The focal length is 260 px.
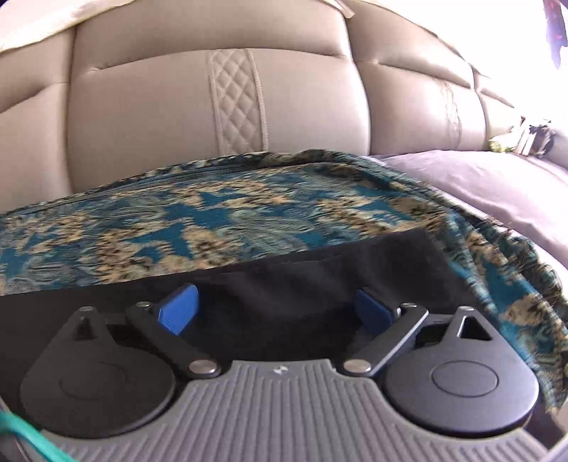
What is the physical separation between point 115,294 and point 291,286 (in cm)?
10.7

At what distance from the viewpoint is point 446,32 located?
2.034ft

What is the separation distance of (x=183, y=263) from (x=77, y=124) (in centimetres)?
40.1

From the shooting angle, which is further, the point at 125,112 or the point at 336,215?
the point at 125,112

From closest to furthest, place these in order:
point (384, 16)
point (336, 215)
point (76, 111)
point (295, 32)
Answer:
point (336, 215), point (76, 111), point (295, 32), point (384, 16)

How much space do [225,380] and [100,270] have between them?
17.3cm

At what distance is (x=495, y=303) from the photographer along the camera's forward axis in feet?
0.485

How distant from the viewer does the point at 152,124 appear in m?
0.386

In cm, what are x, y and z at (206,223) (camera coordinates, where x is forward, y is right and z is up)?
(23.4, -6.7, 0.2)

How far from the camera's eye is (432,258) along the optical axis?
0.169m

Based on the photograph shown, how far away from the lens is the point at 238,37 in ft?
1.400

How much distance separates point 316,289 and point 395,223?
126 mm

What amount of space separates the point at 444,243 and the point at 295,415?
20.4 centimetres

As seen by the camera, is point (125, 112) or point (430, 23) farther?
point (430, 23)

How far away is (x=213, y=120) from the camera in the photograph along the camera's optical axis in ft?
1.370

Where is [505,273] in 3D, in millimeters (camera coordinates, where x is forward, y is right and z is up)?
(159, 188, -39)

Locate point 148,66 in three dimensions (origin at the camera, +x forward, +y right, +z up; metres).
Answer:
(0.373, -0.240, 0.289)

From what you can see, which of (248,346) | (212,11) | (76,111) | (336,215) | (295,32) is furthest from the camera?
(295,32)

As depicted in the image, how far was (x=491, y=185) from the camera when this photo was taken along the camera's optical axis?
39.5 centimetres

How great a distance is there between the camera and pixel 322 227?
230mm

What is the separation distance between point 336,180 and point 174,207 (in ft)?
0.680

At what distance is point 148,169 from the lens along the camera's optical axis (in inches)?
15.79

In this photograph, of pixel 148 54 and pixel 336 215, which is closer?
pixel 336 215
